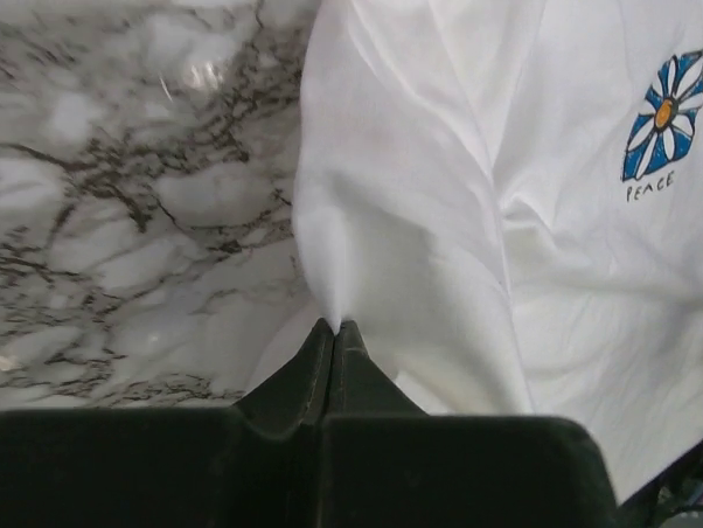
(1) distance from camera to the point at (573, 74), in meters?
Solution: 0.227 m
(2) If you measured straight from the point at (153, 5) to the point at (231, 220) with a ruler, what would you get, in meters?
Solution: 0.068 m
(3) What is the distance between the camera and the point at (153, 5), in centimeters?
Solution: 13.2 cm
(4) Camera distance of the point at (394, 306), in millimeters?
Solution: 158 mm
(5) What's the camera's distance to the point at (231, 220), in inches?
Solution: 6.4 in
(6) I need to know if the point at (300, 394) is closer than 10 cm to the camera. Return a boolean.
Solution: true
